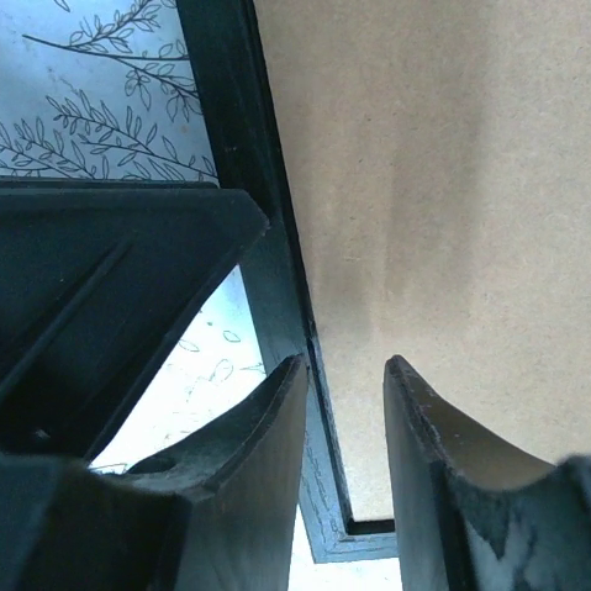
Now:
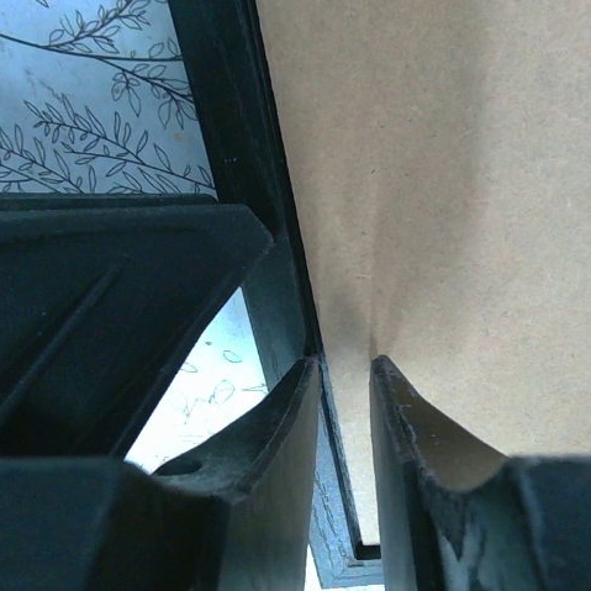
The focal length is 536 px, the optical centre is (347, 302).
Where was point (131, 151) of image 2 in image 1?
[141, 142]
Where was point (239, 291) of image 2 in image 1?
[238, 270]
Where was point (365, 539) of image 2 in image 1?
[356, 515]
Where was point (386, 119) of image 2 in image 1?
[372, 112]
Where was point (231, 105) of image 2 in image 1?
[232, 99]
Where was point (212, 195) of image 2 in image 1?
[214, 183]
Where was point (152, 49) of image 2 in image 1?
[162, 50]
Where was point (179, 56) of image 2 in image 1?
[186, 55]
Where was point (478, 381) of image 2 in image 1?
[460, 360]
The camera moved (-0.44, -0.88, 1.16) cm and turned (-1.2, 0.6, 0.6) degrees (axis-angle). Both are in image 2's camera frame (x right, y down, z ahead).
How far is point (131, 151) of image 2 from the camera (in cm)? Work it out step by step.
In image 1: (141, 142)
Lens distortion: small
Without the rotation = (141, 142) rotated by (1.2, -0.6, -0.6) degrees = (131, 131)
Parallax in y = 131 − 151 = -20 px
Pixels from centre = 131 − 302 = -171 px
Depth = (focal length × move down − pixels from centre × move ahead) ÷ parallax = (536 × (-0.88) − (-171) × 1.16) ÷ (-20) = (-471.68 − (-198.36)) ÷ (-20) = -273.32 ÷ (-20) = 13.7 cm
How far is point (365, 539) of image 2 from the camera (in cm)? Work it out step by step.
In image 1: (356, 515)
Lens distortion: small
Without the rotation = (356, 515) rotated by (1.2, -0.6, -0.6) degrees = (352, 502)
Parallax in y = 502 − 539 = -37 px
Pixels from centre = 502 − 302 = 200 px
Depth = (focal length × move down − pixels from centre × move ahead) ÷ parallax = (536 × (-0.88) − 200 × 1.16) ÷ (-37) = (-471.68 − 232) ÷ (-37) = -703.68 ÷ (-37) = 19.0 cm
